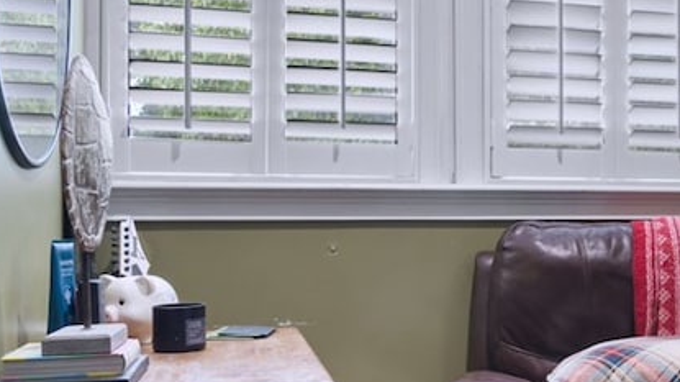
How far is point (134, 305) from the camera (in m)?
1.87
